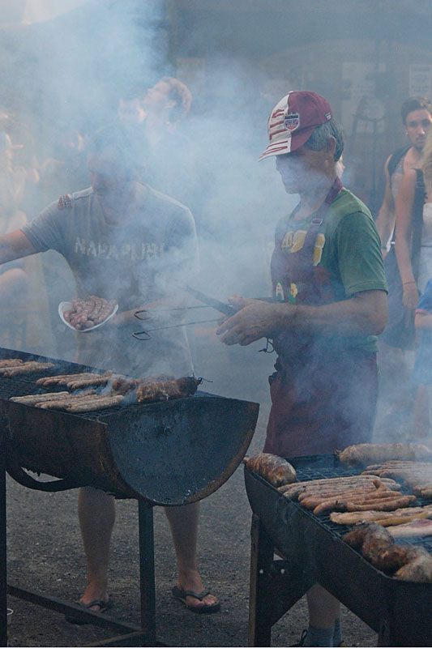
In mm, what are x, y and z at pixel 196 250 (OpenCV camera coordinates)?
(-109, -410, 4223)

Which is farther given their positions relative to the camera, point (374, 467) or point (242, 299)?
point (242, 299)

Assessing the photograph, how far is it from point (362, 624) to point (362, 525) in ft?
6.09

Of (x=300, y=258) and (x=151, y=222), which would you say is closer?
(x=300, y=258)

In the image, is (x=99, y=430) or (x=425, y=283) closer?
(x=99, y=430)

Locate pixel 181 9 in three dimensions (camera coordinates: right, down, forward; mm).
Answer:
(-426, -3938, 9453)

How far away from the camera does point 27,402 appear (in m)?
3.08

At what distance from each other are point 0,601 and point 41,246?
1.94 metres

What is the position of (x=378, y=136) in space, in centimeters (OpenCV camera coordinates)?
(219, -253, 1020)

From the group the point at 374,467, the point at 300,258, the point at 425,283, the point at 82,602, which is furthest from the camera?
the point at 425,283

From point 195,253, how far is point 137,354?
0.65m

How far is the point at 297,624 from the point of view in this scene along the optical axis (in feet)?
12.2

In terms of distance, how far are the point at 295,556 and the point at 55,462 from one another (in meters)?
1.11

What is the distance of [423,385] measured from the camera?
5.66 metres

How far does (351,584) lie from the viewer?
6.62ft

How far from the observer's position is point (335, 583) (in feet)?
6.97

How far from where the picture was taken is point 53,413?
9.55 ft

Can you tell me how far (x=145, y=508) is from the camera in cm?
329

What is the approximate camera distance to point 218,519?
5027 mm

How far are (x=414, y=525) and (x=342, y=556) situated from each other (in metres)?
0.25

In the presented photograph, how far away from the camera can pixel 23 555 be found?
4559mm

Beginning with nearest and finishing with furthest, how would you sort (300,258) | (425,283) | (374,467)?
(374,467), (300,258), (425,283)

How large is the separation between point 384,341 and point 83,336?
2.74 m
